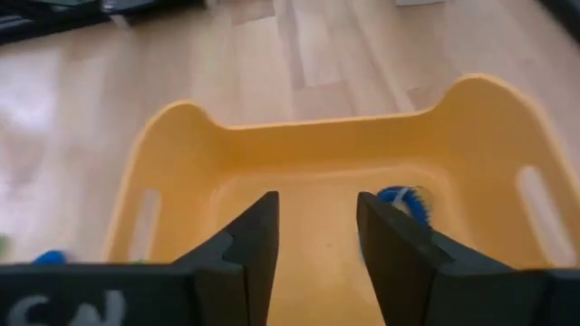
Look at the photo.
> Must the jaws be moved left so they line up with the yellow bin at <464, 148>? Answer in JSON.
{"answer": false}
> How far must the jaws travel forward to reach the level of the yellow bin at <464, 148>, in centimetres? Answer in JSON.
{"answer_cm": 7.6}
